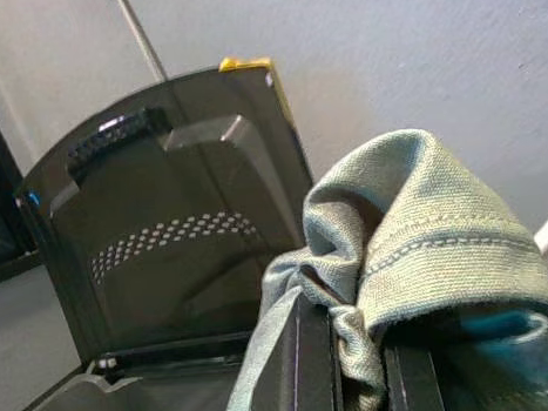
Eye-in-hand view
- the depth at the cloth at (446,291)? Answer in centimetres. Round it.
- The depth is 7 centimetres.
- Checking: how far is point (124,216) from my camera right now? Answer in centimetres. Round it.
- It's 54 centimetres away.
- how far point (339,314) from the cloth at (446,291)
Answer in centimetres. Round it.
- Best guess: 2 centimetres.
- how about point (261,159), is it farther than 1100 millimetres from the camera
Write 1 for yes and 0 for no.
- 0
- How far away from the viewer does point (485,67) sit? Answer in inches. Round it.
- It's roughly 18 inches from the lens.
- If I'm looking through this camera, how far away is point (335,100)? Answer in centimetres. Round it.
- Depth: 54 centimetres.
